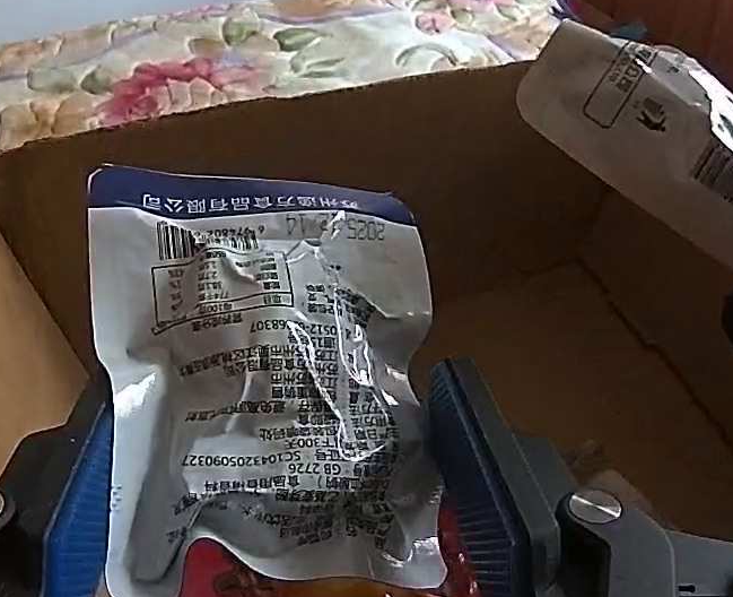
| the surface at (x=497, y=338) farther than the surface at (x=278, y=326) by (inches) | 7.5 |
| the surface at (x=228, y=409) depth from viewpoint (inches) | 4.2 |
| range to the surface at (x=383, y=472) (inches) | 4.2 |
| direct distance the surface at (x=413, y=65)–the surface at (x=80, y=120) (inches) | 19.7 |
| nearer the camera, the surface at (x=413, y=65) or the surface at (x=299, y=438) | surface at (x=299, y=438) |
| the surface at (x=80, y=120) camera distance (inches) | 33.5 |
